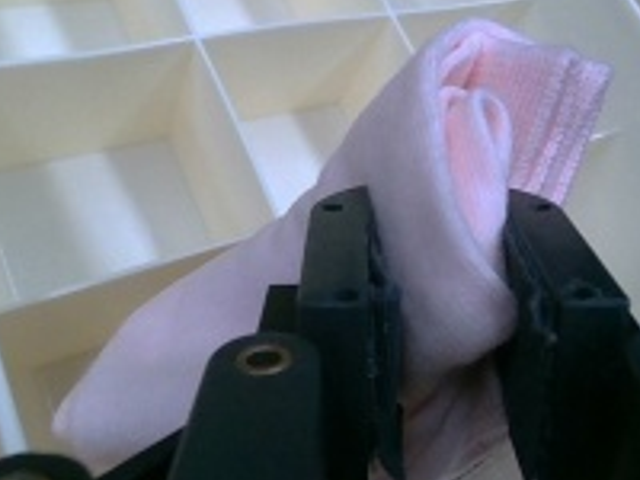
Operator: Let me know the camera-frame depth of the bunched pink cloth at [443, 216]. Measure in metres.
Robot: Estimated at 0.088 m.
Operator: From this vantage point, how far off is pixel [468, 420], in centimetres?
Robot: I'd say 9.7 cm.
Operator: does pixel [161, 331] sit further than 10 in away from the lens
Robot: No
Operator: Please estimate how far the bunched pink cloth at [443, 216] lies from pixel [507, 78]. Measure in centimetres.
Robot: Around 4.9 cm.
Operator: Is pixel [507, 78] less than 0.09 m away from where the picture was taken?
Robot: No
